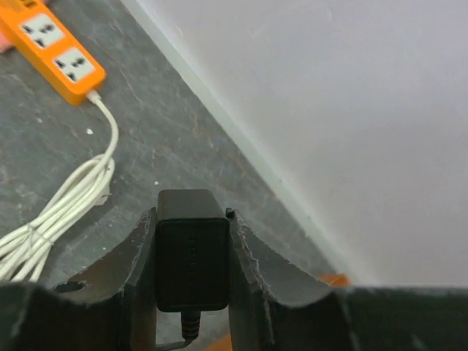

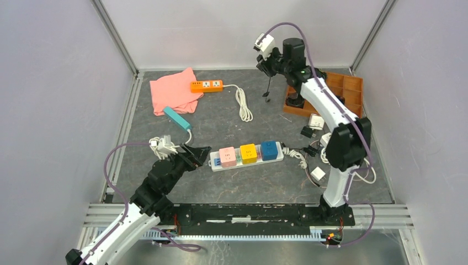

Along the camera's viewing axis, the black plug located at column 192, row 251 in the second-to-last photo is twelve centimetres out.
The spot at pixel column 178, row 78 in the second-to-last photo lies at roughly forty-eight centimetres from the camera.
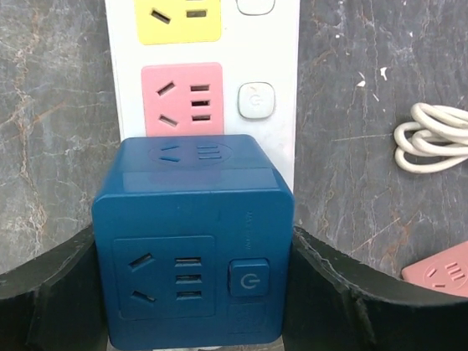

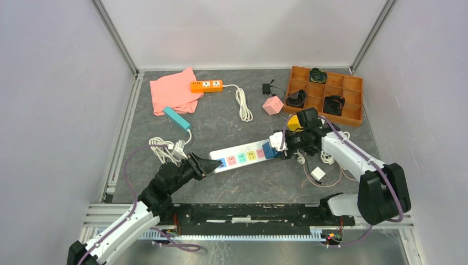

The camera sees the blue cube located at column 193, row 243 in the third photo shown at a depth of ten centimetres.
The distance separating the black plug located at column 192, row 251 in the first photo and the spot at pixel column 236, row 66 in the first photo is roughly thirty-seven centimetres.
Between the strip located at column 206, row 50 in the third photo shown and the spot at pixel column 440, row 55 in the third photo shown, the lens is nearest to the strip located at column 206, row 50 in the third photo shown.
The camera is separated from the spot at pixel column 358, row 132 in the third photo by thirty centimetres.
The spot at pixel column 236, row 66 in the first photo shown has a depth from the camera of forty-five centimetres.
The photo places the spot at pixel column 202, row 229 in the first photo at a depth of twelve centimetres.
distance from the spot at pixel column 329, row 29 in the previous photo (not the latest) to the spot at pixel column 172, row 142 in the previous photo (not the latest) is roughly twenty centimetres
